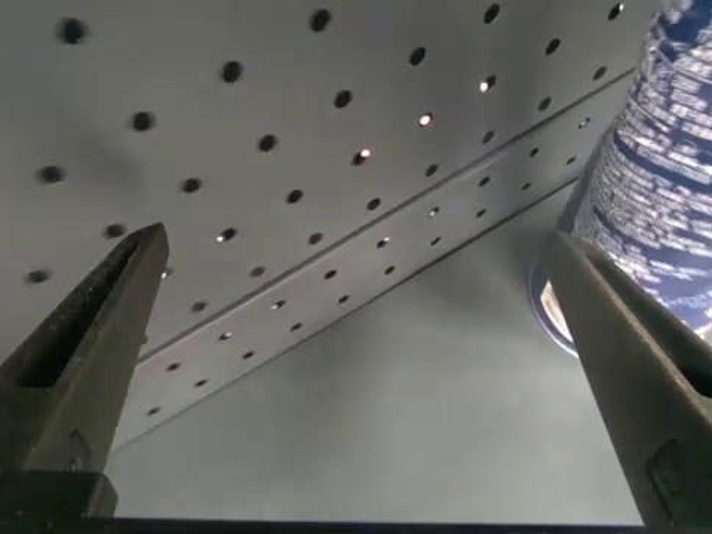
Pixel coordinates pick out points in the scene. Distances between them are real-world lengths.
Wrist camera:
As the crow flies, the spot at pixel (114, 276) to the spot at pixel (432, 337) is 14.8 centimetres.
The spot at pixel (177, 500) is at a depth of 19.6 centimetres.
The image puts the spot at pixel (485, 246) at a depth of 23.1 centimetres.
The z-distance from the camera to the spot at pixel (554, 356) is 20.9 centimetres.
Seen from the camera, the spot at pixel (432, 337) lies at a depth of 21.7 centimetres.
The camera is separated from the spot at pixel (484, 276) by 22.6 centimetres.
The camera's distance to the spot at pixel (631, 295) comes out to 10.3 centimetres.
In camera coordinates, the spot at pixel (114, 276) has a depth of 9.9 centimetres.
